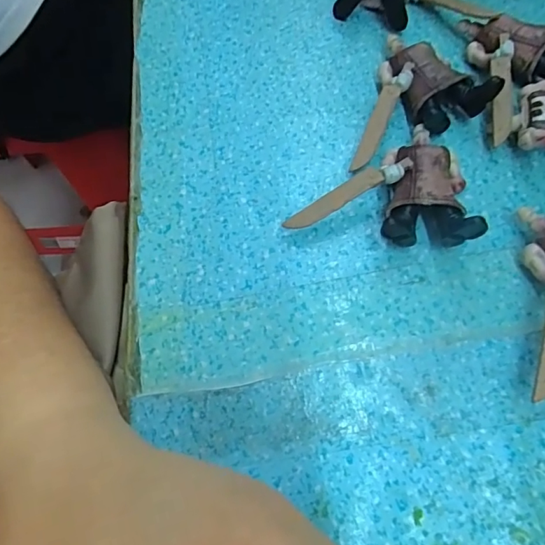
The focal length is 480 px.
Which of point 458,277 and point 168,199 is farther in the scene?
point 168,199

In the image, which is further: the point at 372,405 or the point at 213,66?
the point at 213,66

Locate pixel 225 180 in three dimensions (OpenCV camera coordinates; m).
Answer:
(-0.022, -0.043, 0.225)

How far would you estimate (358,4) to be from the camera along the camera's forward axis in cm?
25.8

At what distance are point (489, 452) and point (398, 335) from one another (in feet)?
0.17

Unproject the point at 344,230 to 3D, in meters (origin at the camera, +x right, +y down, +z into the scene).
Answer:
(0.032, -0.018, 0.212)

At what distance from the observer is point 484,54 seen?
23.6 centimetres

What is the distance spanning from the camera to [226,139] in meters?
0.23

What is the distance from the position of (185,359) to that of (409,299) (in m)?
0.09

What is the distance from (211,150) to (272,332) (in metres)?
0.09

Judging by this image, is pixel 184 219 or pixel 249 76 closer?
pixel 184 219

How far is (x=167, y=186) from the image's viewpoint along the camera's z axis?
0.733 feet

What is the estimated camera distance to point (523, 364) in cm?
18.4

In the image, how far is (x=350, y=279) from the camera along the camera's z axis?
0.20 m

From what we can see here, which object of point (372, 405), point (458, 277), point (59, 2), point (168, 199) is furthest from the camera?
point (59, 2)

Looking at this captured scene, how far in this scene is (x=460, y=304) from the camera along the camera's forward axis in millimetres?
196

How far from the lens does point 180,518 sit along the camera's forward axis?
0.11m

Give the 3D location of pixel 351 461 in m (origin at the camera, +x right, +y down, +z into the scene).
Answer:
(0.028, 0.067, 0.172)

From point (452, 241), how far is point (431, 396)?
62 mm

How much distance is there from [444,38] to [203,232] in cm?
16.7

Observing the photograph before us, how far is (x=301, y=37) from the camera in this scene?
25.9 centimetres

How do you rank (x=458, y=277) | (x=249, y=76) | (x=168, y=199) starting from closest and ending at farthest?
1. (x=458, y=277)
2. (x=168, y=199)
3. (x=249, y=76)

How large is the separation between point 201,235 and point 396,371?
0.10 m
